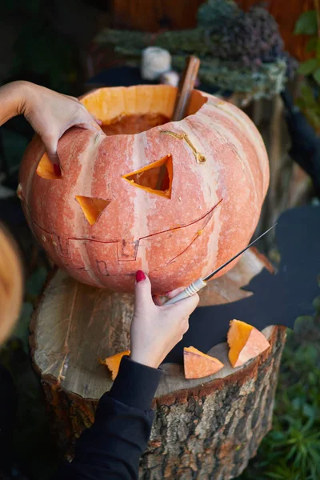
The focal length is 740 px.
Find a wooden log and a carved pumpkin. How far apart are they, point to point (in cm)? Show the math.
Wooden log: at (179, 402), depth ≈ 106.2 cm
Carved pumpkin: at (147, 189), depth ≈ 101.9 cm
Offset across the image ≈ 30.6 cm
Depth offset = 106.2 - 101.9 = 4.3 cm
Distance = √(offset across the image² + depth offset²) = √(30.6² + 4.3²) = 30.9 cm
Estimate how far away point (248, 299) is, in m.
1.198
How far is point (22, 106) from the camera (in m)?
1.029
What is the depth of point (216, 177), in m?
1.041
